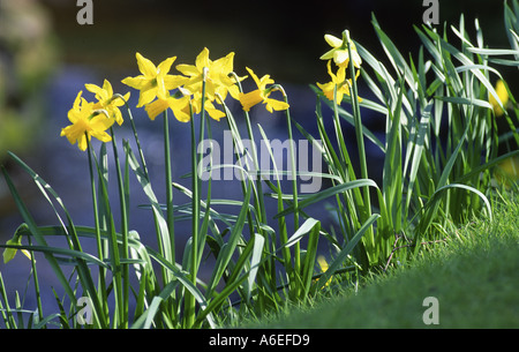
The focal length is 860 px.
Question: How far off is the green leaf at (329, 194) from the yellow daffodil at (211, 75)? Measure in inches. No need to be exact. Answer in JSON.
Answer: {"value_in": 8}

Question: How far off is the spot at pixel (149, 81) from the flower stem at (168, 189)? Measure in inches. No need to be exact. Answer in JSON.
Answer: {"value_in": 5}

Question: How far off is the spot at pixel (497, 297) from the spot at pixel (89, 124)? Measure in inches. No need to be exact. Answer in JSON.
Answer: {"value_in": 19}

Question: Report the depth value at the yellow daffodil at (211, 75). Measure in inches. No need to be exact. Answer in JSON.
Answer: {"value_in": 41}

